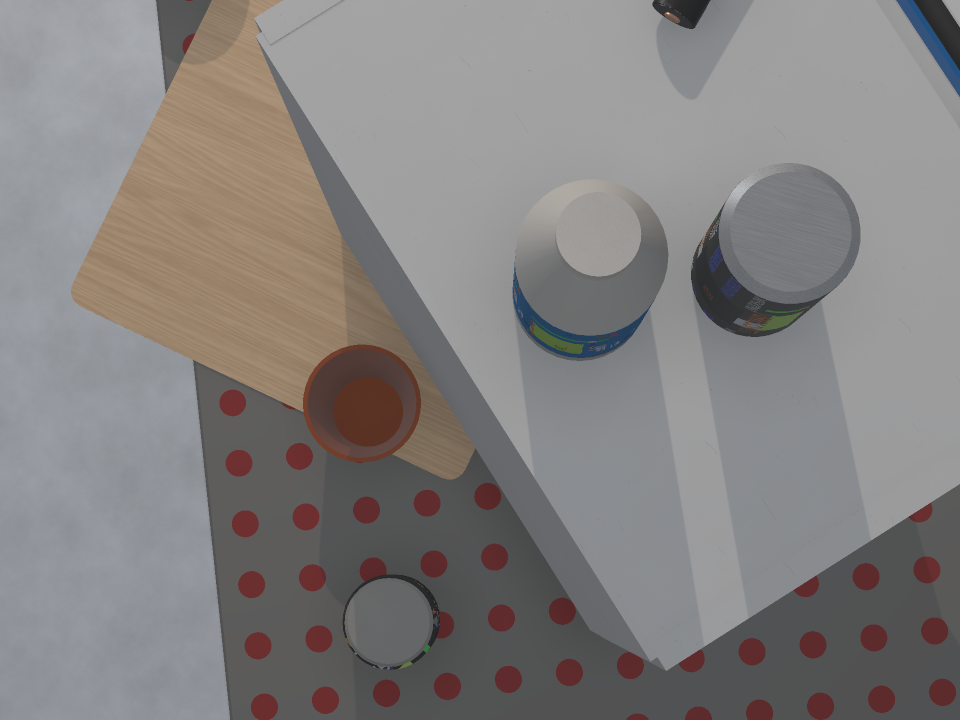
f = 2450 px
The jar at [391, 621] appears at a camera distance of 1.5 m.
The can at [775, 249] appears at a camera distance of 0.9 m.
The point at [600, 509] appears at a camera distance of 1.0 m.
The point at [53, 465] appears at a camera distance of 2.3 m.
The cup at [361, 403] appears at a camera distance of 1.6 m.
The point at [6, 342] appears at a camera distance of 2.3 m.
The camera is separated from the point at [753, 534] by 1.0 m.
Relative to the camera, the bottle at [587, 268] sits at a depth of 0.9 m.
